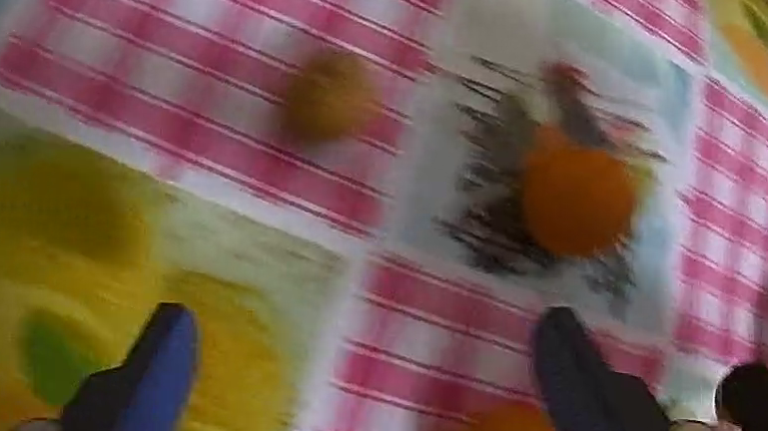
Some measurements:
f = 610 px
Width of the small round brown-green fruit at pixel (331, 98) please. Answer in cm.
2.6 centimeters
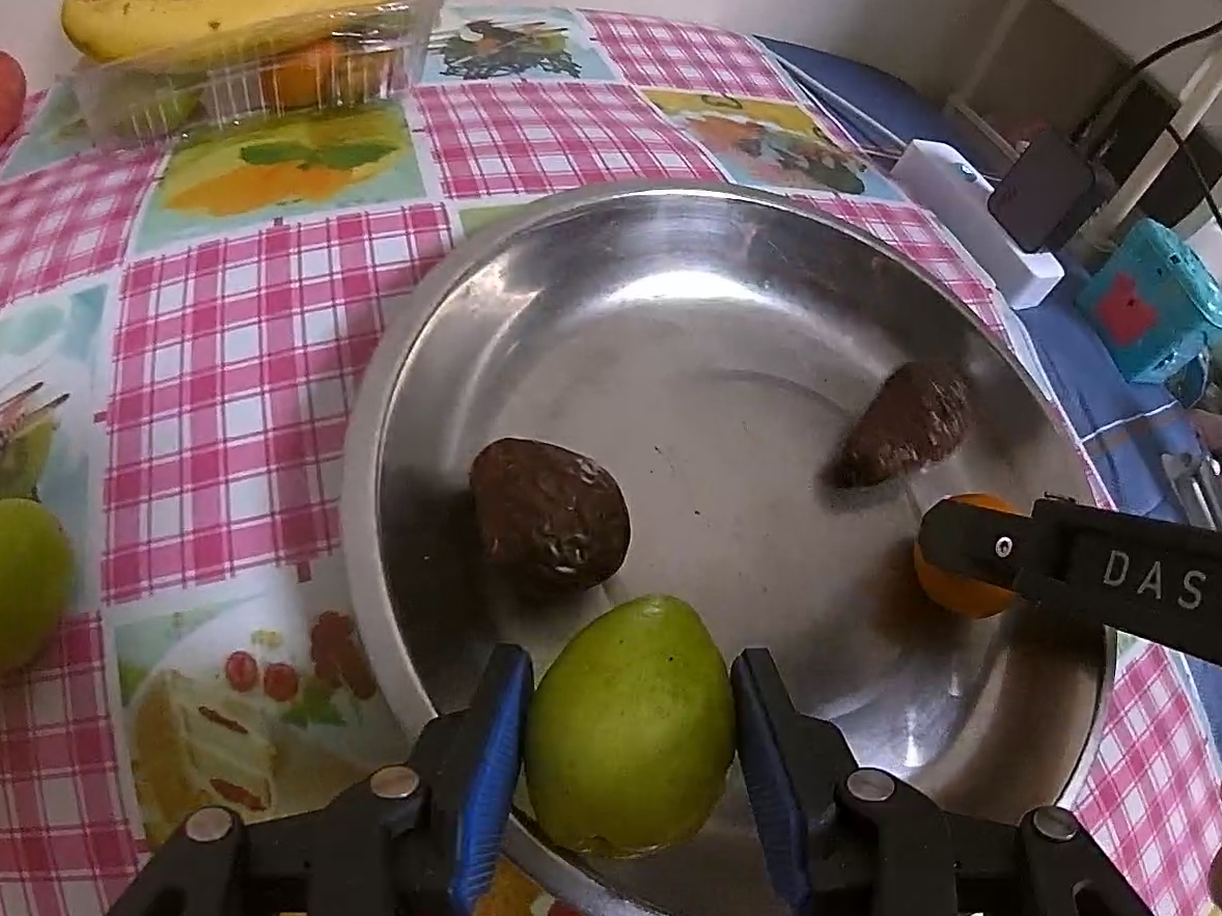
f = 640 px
Width of the dark brown fruit at pixel (552, 516) please. Answer in cm.
3.3 centimeters
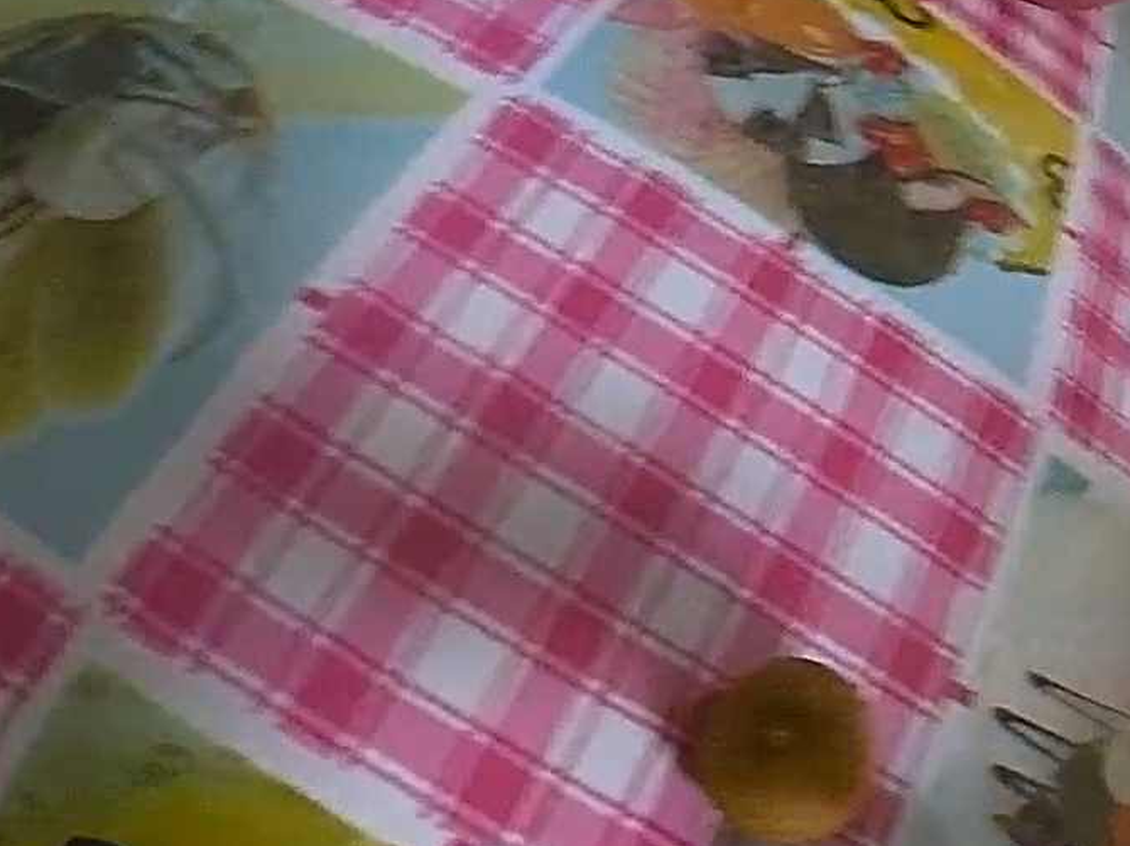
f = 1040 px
Width of the small dull green round fruit at pixel (781, 745) please. Answer in cm.
2.5 centimeters
